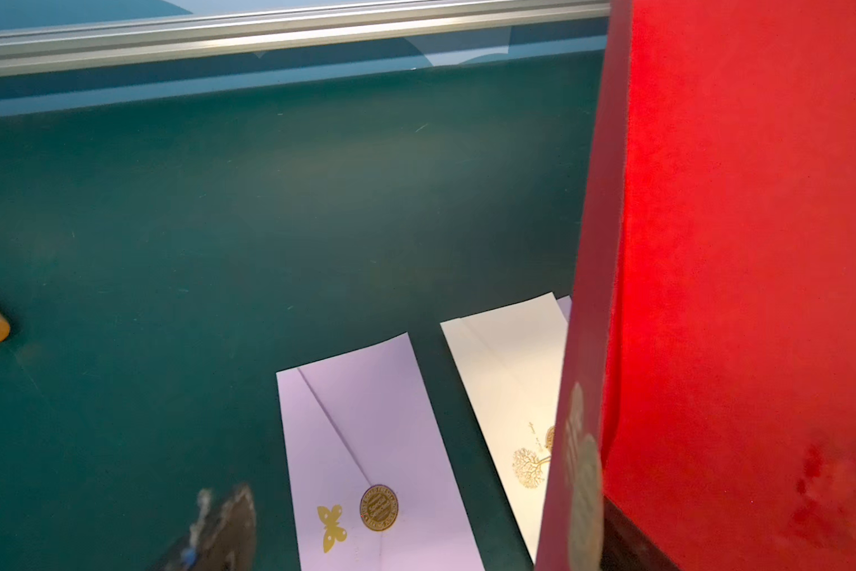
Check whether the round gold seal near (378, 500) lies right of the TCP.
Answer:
no
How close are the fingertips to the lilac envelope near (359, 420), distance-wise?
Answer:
Estimated at 191 millimetres.
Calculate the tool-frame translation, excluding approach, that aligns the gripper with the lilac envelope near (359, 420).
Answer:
The sideways and vertical offset from the gripper's axis to the lilac envelope near (359, 420) is 37 millimetres left and 126 millimetres down.
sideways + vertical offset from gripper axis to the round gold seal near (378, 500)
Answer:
The gripper should go 21 millimetres left and 150 millimetres down.
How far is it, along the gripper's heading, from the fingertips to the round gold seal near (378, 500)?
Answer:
About 98 millimetres.
